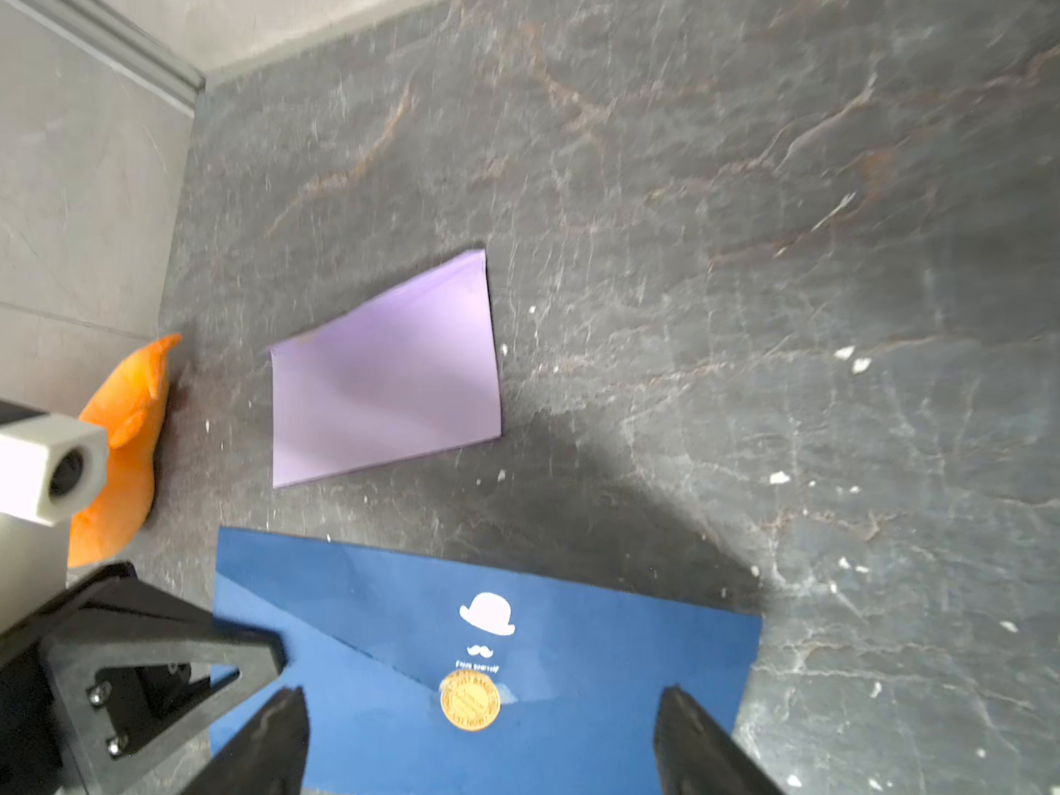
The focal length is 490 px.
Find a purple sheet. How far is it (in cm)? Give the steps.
Pixel: (389, 379)
Opposite edges: (364, 304), (399, 459)
Size in pixels = sqrt((399 - 364)^2 + (459 - 304)^2) = 159 px
Real size: about 11.2 cm
Depth = focal length * real size / size in pixels = 490 * 11.2 / 159 = 34.5 cm
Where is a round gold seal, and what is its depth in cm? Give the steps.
Pixel: (471, 702)
Opposite edges: (470, 670), (470, 731)
Size in pixels = 731 - 670 = 61 px
Real size: about 2.4 cm
Depth = focal length * real size / size in pixels = 490 * 2.4 / 61 = 19.3 cm
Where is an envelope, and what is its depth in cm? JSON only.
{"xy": [384, 620], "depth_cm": 19.4}
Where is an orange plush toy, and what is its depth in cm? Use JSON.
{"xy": [126, 407], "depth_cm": 46.1}
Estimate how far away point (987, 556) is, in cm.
17.3
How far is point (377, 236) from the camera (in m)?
0.36
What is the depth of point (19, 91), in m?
0.47
